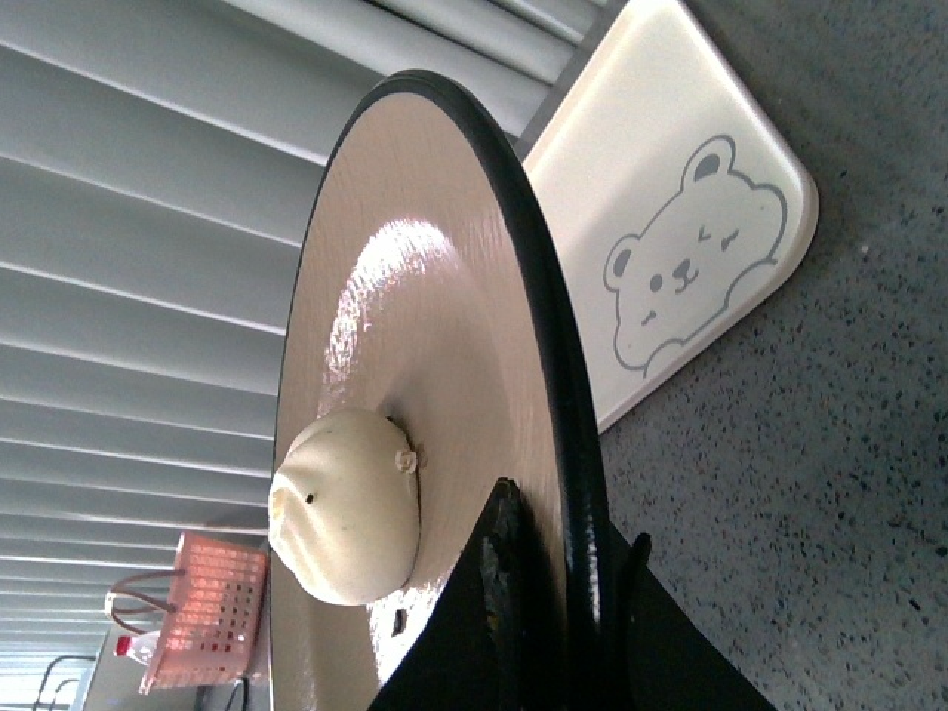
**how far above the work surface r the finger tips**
0.130 m

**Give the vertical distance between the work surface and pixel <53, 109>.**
0.378 m

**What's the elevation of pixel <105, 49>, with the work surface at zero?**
0.334 m

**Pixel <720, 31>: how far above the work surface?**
0.000 m

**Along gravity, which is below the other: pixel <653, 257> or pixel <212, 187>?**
pixel <653, 257>

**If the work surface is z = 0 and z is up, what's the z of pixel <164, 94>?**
0.289 m

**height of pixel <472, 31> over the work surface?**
0.080 m

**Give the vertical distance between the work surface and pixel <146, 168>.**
0.301 m

